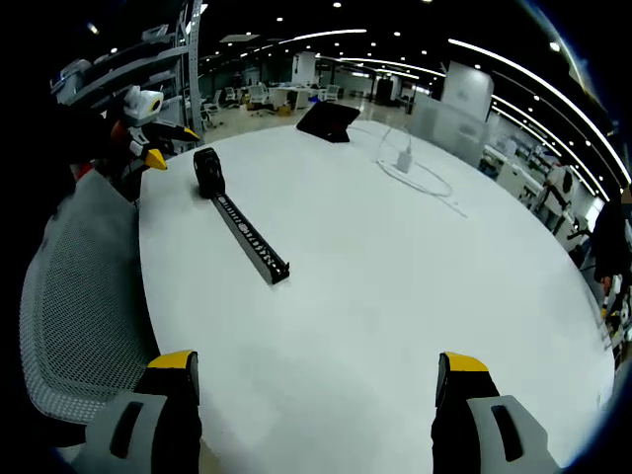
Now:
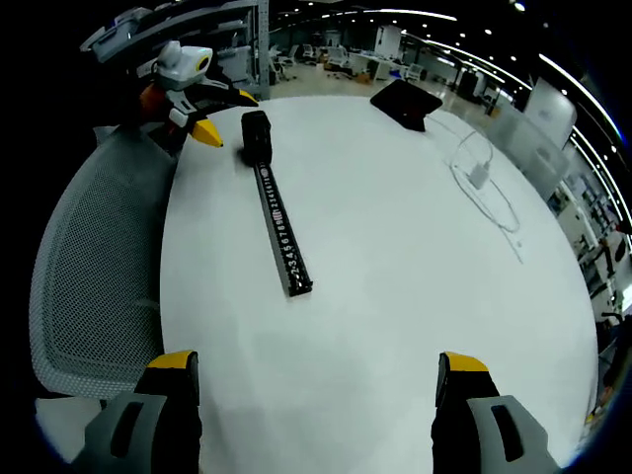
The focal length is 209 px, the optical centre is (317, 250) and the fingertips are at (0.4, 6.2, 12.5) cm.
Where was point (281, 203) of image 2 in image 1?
[244, 218]
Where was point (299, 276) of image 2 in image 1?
[276, 264]
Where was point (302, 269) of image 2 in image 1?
[277, 258]
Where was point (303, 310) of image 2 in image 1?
[286, 294]
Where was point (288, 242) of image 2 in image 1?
[259, 243]
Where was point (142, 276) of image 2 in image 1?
[126, 302]
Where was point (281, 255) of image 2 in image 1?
[256, 253]
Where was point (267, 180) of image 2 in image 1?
[226, 204]
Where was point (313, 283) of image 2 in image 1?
[289, 267]
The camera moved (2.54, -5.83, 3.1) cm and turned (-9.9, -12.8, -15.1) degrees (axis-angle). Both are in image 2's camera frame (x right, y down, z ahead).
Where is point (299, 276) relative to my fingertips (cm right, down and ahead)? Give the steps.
In image 1: (276, 264)
Lens distortion: small
With the camera's turn undone = (276, 264) rotated by (9.9, 12.8, 15.1) degrees = (325, 223)
Disparity in y = 223 − 276 = -53 px
Pixels from centre = 223 − 250 = -27 px
Depth = (focal length × move down − pixels from centre × move ahead) ÷ disparity = (209 × (-5.83) − (-27) × 3.1) ÷ (-53) = (-1218.47 − (-83.7)) ÷ (-53) = -1134.77 ÷ (-53) = 21.4 cm
Right of the camera = (x − centre x) × depth ÷ focal length = (299 − 317) × 21.4 ÷ 209 = -1.8 cm
Down from the camera = (y − centre y) × depth ÷ focal length = (276 − 250) × 21.4 ÷ 209 = 2.7 cm
From the fingertips = (right, down, depth) − fingertips = (-1.8, 2.7, 21.4) − (0.4, 6.2, 12.5) = (-2.2, -3.5, 8.9) cm
Is that point where the fingertips would close? no
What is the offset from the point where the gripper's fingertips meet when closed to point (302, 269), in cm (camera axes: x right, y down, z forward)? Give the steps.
In image 1: (277, 258)
Lens distortion: small
With the camera's turn undone = (277, 258) rotated by (9.9, 12.8, 15.1) degrees = (328, 218)
Disparity in y = 218 − 269 = -51 px
Pixels from centre = 218 − 250 = -32 px
Depth = (focal length × move down − pixels from centre × move ahead) ÷ disparity = (209 × (-5.83) − (-32) × 3.1) ÷ (-51) = (-1218.47 − (-99.2)) ÷ (-51) = -1119.27 ÷ (-51) = 21.9 cm
Right of the camera = (x − centre x) × depth ÷ focal length = (302 − 317) × 21.9 ÷ 209 = -1.6 cm
Down from the camera = (y − centre y) × depth ÷ focal length = (269 − 250) × 21.9 ÷ 209 = 2.0 cm
From the fingertips = (right, down, depth) − fingertips = (-1.6, 2.0, 21.9) − (0.4, 6.2, 12.5) = (-2.0, -4.2, 9.4) cm
Is that point where the fingertips would close? no
